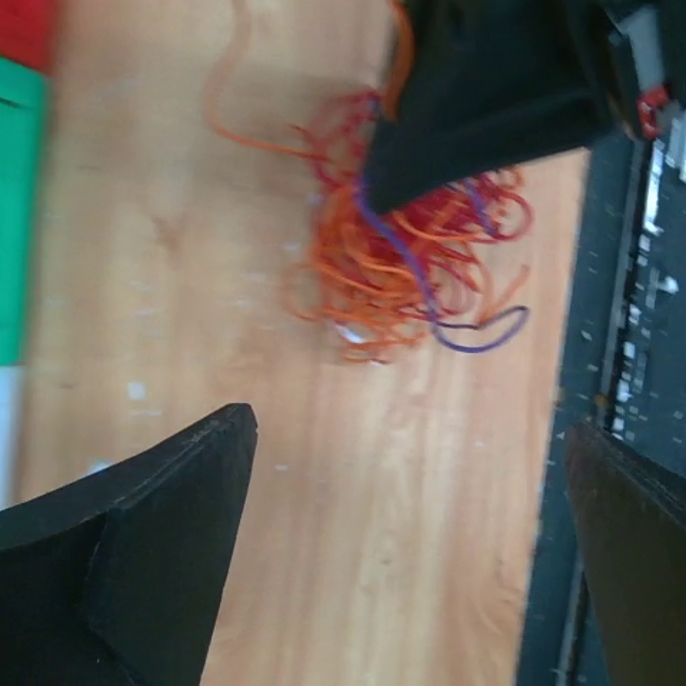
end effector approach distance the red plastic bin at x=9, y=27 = 161 millimetres
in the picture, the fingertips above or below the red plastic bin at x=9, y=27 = below
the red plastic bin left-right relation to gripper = left
